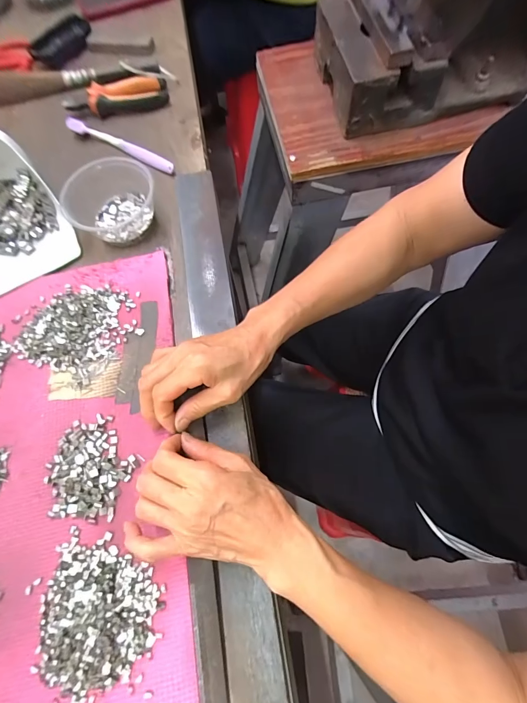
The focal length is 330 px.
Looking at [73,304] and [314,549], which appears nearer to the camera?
[314,549]

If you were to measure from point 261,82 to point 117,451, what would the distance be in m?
0.647

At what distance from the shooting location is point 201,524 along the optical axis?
9.62 inches

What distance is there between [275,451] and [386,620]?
0.247 meters

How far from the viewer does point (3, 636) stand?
0.275 meters

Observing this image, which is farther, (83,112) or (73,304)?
(83,112)

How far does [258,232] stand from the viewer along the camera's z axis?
1.021 metres

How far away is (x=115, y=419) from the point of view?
1.086 ft

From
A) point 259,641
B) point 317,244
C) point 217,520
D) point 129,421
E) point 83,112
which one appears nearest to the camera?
point 217,520

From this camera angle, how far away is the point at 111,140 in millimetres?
475

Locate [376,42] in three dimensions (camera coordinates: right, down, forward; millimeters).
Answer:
(154, -424, 456)

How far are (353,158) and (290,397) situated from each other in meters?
0.367

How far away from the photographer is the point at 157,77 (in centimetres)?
49.8

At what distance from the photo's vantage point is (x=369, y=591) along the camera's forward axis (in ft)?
0.798

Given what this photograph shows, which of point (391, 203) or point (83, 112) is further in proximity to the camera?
point (83, 112)

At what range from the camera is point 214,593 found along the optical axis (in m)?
0.269

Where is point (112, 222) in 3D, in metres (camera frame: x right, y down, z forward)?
(-0.191, -0.163, 0.420)

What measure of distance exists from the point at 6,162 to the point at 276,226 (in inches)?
29.86

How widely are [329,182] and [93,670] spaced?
61.8 cm

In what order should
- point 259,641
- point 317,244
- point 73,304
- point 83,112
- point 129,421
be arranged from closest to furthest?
point 259,641 < point 129,421 < point 73,304 < point 83,112 < point 317,244

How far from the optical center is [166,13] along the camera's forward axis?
0.581 metres

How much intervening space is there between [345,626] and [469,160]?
1.236 ft

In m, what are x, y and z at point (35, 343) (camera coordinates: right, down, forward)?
(-0.244, -0.008, 0.357)
